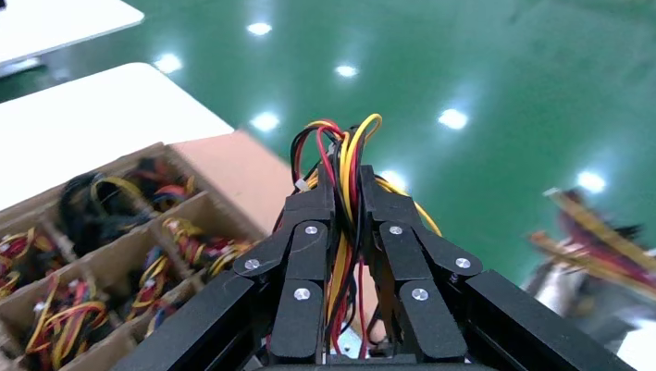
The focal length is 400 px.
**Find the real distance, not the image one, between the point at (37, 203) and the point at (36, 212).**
11 millimeters.

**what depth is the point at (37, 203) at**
451 millimeters.

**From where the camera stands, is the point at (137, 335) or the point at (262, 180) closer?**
The point at (137, 335).

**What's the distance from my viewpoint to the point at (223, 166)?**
539 millimeters.

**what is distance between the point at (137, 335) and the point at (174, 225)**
116 millimeters.

